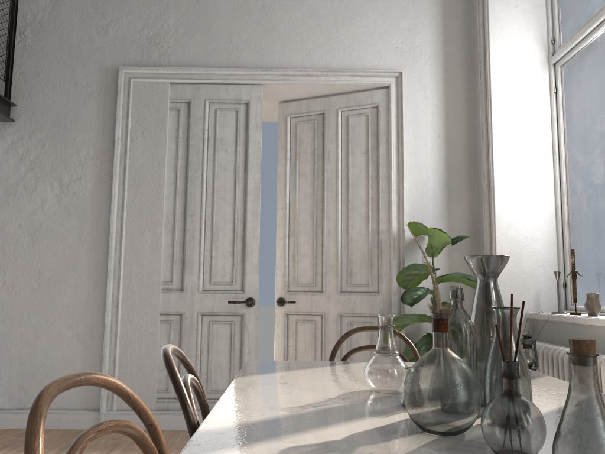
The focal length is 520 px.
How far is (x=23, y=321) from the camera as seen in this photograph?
13.7 ft

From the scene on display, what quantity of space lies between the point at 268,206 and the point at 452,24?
41.1 meters

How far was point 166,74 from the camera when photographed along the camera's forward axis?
442cm

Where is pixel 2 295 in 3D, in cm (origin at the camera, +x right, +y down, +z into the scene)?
(-240, 51, 419)

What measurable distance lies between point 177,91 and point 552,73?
301 cm

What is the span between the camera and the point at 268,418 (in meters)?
1.18

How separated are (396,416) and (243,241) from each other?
319 centimetres

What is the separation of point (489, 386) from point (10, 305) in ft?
13.5

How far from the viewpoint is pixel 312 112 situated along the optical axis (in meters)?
4.69

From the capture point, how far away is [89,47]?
4.45 meters

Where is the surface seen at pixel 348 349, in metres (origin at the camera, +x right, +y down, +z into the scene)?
(0.38, 0.98, 4.33)

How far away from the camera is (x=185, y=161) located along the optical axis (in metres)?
4.38

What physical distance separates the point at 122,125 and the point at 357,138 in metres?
1.98

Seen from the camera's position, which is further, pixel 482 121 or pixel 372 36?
pixel 372 36

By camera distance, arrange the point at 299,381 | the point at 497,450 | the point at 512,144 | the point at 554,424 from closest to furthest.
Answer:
the point at 497,450
the point at 554,424
the point at 299,381
the point at 512,144

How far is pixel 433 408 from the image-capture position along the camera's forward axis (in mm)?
1019

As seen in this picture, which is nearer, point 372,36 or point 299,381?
point 299,381

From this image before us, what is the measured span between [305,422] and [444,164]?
3.56 m

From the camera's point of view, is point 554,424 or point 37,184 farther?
point 37,184

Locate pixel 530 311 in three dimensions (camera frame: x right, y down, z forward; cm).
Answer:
(168, 59, 386)

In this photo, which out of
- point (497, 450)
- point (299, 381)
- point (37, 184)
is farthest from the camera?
point (37, 184)

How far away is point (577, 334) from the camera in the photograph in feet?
10.7

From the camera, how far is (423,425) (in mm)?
1044
